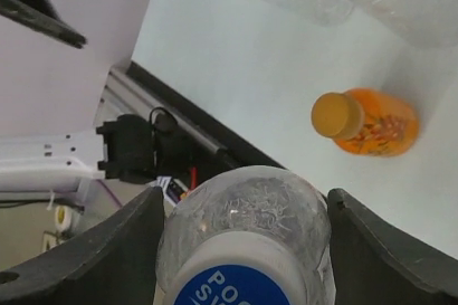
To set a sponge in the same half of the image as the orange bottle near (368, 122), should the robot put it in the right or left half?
right
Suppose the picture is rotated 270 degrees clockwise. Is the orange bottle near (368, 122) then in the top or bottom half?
top
